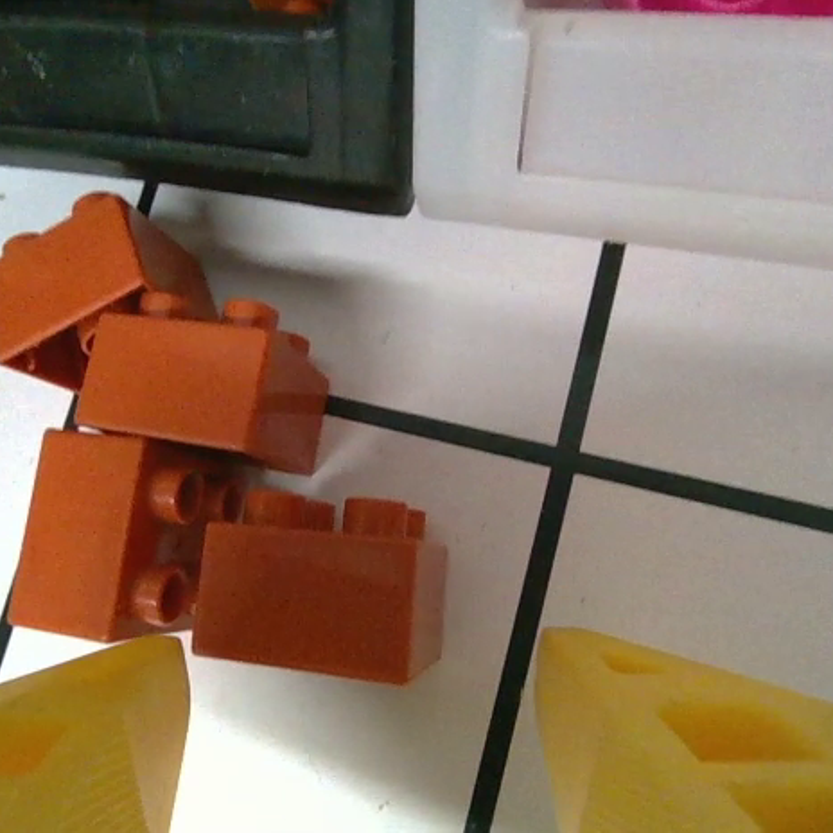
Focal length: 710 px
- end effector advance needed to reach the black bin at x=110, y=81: 61 mm
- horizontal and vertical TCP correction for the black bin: Left by 41 mm; up by 69 mm
